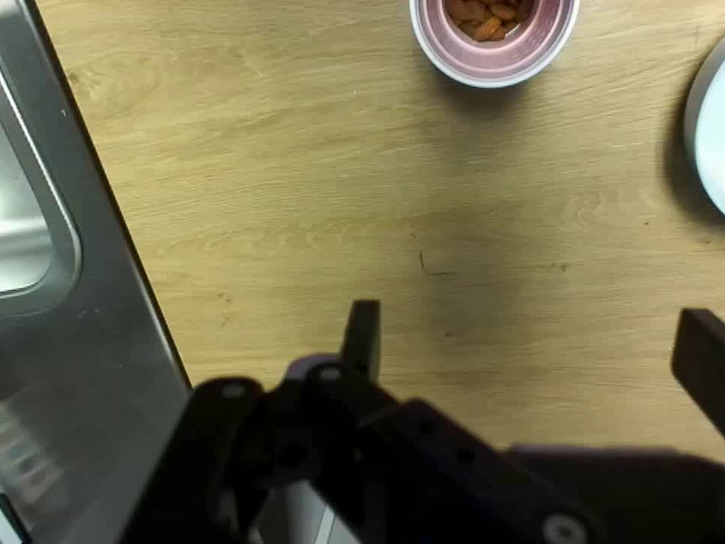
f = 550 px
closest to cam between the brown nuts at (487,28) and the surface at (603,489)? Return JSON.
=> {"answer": "surface at (603,489)"}
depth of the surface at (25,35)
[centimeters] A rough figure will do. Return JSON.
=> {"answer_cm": 50}
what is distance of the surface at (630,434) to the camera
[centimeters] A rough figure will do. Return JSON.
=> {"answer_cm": 57}
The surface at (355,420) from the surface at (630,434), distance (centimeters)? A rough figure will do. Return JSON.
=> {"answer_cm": 57}
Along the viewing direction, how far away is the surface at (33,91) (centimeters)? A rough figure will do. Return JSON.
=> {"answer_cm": 52}
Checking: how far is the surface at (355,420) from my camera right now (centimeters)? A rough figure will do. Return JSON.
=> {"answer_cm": 10}
